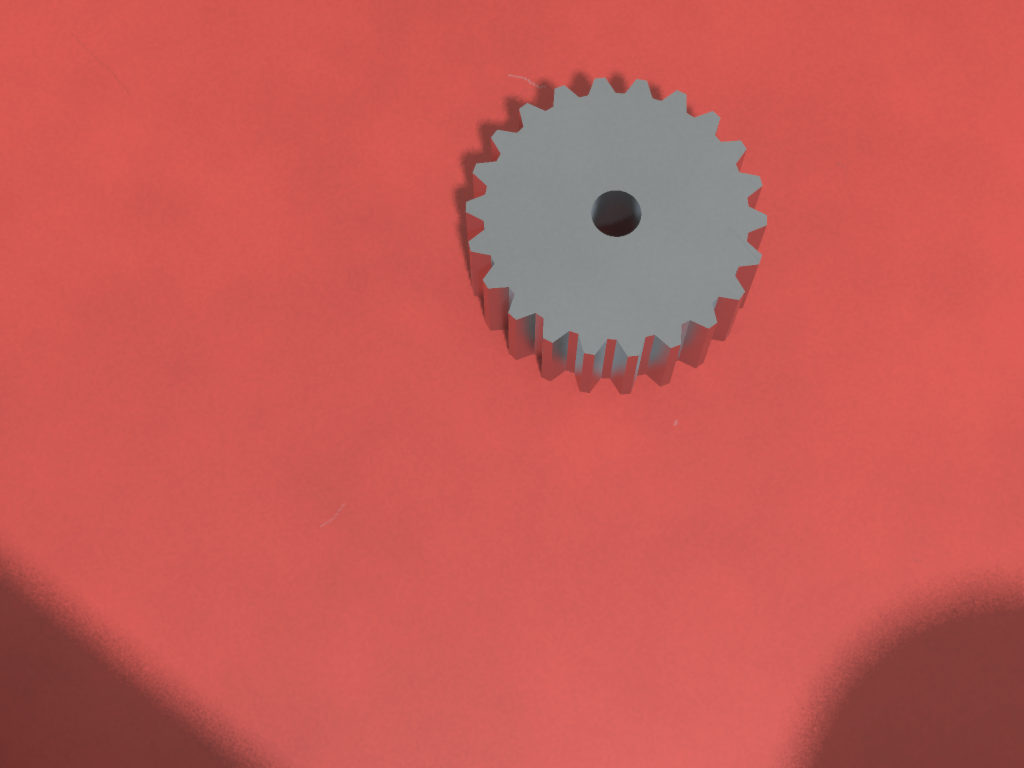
The gear located at (617, 190) lies at roughly 30.1 cm from the camera.
The point at (637, 193) lies at roughly 30.1 cm from the camera.
The point at (163, 235) lies at roughly 32.3 cm from the camera.
